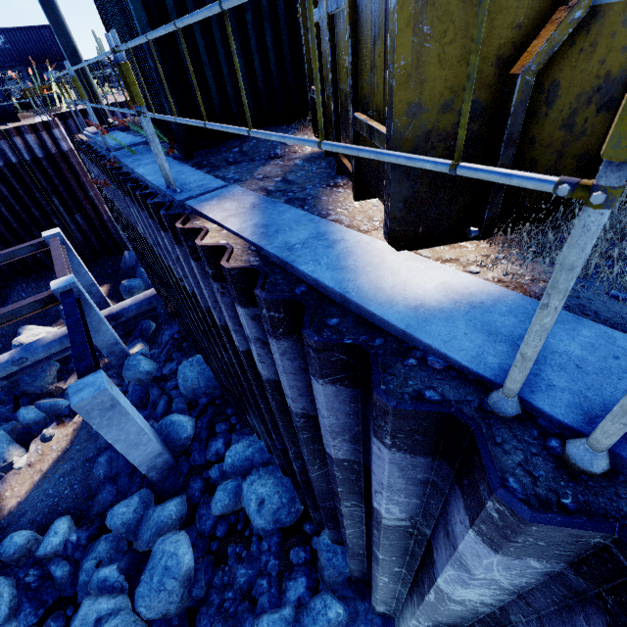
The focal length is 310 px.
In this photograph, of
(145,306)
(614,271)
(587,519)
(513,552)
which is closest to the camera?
(587,519)

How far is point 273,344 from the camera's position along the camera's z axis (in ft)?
7.06

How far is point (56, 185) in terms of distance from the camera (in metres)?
15.1

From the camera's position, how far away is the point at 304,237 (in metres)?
2.37

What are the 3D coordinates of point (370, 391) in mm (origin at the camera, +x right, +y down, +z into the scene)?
(287, 390, 1570)

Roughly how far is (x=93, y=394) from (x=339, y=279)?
585cm

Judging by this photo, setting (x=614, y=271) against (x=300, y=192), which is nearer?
(x=614, y=271)

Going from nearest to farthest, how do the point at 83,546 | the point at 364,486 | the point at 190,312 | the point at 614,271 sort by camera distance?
the point at 614,271, the point at 364,486, the point at 190,312, the point at 83,546

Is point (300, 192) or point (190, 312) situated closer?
point (300, 192)

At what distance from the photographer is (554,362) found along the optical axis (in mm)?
1269

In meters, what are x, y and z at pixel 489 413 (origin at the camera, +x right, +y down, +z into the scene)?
(0.66, 0.38, 1.17)

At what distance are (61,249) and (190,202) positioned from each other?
11193 mm

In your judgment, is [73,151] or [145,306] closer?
[145,306]

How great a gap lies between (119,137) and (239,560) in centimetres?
913

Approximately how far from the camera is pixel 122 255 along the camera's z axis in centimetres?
1825

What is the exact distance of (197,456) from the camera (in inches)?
306

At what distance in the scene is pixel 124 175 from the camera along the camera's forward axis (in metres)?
4.60

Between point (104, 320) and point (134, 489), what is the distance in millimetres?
5183

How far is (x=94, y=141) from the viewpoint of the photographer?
763 cm

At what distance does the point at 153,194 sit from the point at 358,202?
2.56 meters

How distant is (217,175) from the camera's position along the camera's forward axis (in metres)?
4.05

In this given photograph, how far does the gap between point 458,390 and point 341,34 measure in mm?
2817

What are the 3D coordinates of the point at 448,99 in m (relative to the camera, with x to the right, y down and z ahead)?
(0.66, -1.05, 1.54)
